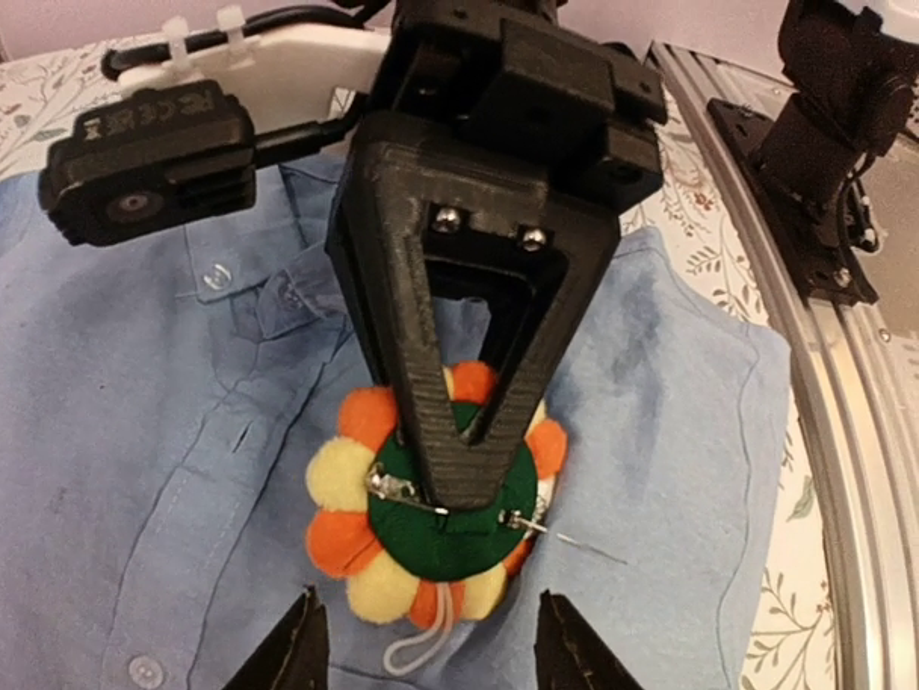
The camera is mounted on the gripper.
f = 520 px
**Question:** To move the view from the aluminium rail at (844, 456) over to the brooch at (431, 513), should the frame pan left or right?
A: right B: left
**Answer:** B

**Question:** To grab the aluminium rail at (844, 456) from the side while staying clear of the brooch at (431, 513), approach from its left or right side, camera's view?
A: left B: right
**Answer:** B

